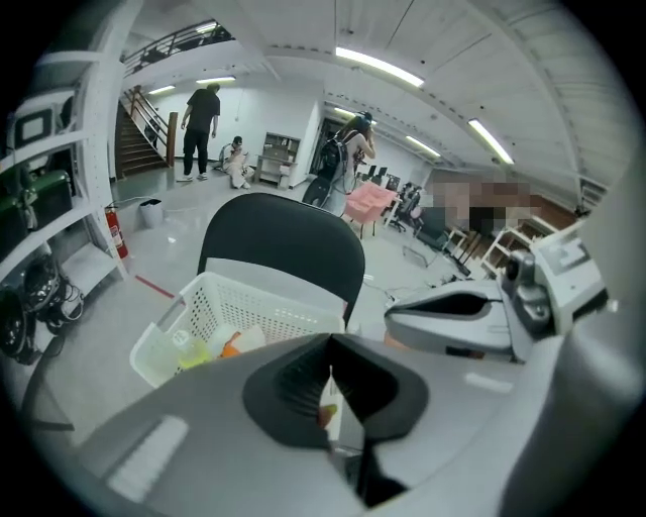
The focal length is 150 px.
Is the distance from the camera to point <381, 125> greater than the distance to the basket at <254, 304>?
Yes
Which has the larger depth value, point <429, 325> or point <214, 299>?
point <214, 299>
Which is nearest the camera out of point <338, 331> and point <290, 262>?
point <338, 331>
Depth of point <441, 271> from the viewer, in centimetres? Digits only.
248.1
Next, the distance between point <276, 186> and the basket at <254, 304>. Measure in centimetres. Digits only.
388.9
Please tell me the depth of point <276, 186> as seen from the camera. Measure in centimetres. Digits only.
351.6
